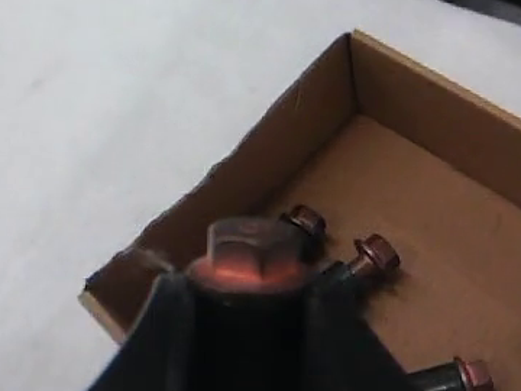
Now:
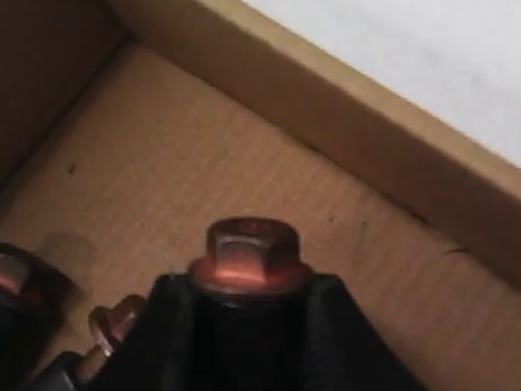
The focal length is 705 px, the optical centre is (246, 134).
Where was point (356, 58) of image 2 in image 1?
hidden
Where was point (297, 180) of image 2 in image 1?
[458, 191]
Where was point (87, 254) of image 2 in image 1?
[337, 220]
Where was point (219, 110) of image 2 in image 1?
[411, 152]
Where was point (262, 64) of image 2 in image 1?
[458, 118]
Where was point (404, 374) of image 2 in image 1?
on the gripper
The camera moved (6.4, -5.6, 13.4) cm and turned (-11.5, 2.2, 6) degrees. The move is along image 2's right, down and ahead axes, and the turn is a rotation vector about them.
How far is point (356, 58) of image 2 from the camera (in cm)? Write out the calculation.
In image 1: hidden, so can't triangulate
Estimated depth ≈ 17.7 cm
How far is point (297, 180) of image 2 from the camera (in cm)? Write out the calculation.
In image 1: (458, 191)
Lens distortion: small
Without the rotation = (458, 191) rotated by (11.5, -2.2, -6) degrees = (427, 28)
Shift in y = 28 - 180 = -152 px
Pixels from centre = 28 - 134 = -106 px
Depth = (focal length × move down - pixels from centre × move ahead) / shift = (705 × (-5.6) - (-106) × 13.4) / (-152) = (-3948 - (-1420.4)) / (-152) = -2527.6 / (-152) = 16.6 cm
